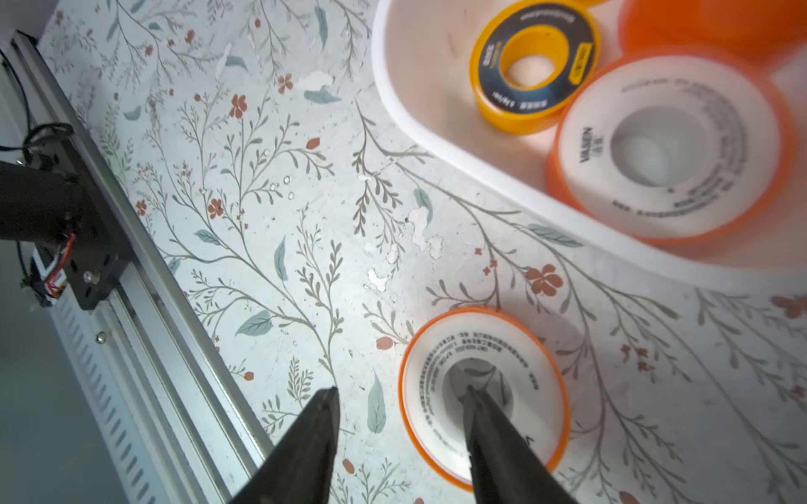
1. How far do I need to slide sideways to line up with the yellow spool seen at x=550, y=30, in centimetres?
right 6.8cm
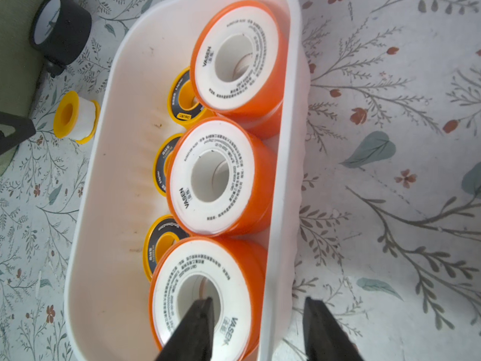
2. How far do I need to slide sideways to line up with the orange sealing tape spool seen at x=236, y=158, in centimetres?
left 1.4cm
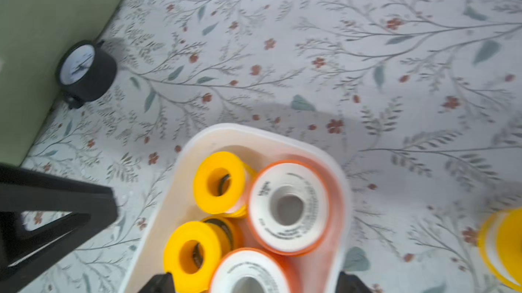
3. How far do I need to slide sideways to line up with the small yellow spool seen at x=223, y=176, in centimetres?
left 3.3cm
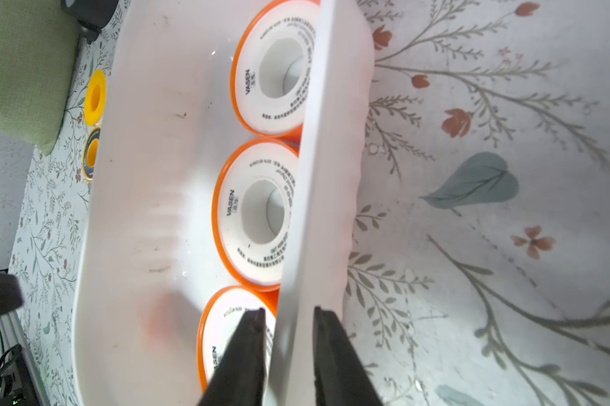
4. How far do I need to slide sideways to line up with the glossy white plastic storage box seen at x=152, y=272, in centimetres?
left 9.8cm
